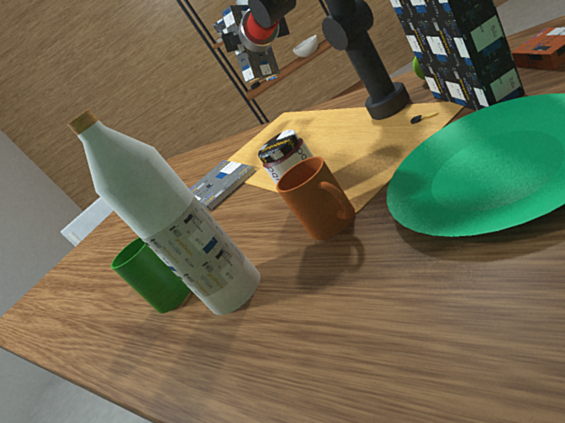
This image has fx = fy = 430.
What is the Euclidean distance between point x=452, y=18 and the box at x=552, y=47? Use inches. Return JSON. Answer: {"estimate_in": 7}
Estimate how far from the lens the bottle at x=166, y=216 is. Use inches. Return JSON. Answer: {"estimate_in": 21}
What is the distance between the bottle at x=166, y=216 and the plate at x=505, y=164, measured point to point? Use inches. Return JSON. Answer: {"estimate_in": 16}
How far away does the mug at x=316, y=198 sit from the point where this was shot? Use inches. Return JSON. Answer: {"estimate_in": 22}
